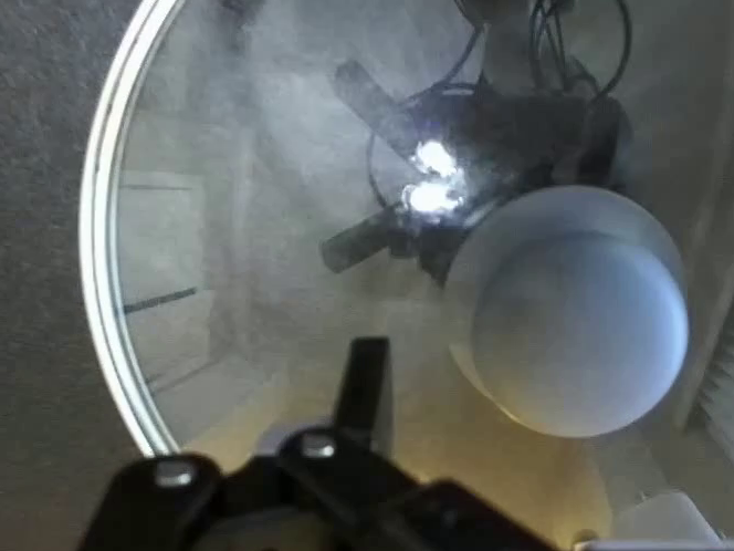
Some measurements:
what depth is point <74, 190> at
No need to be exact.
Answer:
~25 centimetres
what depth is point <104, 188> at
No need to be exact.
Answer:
~25 centimetres
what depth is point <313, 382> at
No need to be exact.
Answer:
~26 centimetres
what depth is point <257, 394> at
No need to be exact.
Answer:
~26 centimetres
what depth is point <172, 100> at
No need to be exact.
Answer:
~24 centimetres
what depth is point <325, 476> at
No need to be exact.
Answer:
~11 centimetres
